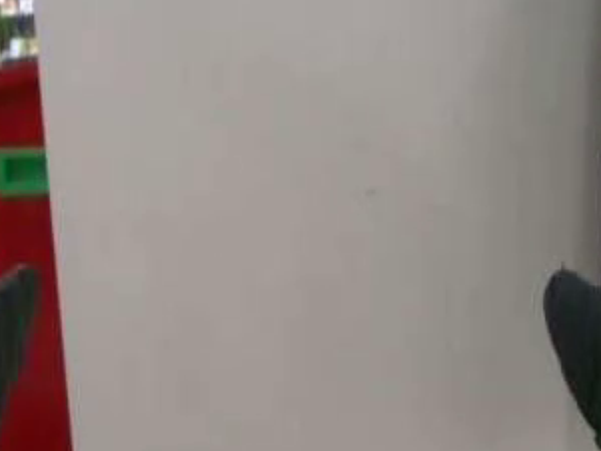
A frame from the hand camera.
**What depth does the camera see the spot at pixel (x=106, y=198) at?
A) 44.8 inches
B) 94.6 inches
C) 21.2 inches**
C

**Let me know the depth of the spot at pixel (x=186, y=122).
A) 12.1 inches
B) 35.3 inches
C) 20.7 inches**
C

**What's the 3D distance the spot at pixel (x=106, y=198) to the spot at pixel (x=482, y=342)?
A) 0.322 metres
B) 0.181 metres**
A

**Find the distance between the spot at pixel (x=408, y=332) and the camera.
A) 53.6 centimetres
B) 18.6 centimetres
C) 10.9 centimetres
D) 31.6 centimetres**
A

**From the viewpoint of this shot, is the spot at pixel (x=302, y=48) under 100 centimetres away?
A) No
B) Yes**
B

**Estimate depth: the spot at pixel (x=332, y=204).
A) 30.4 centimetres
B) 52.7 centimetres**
B

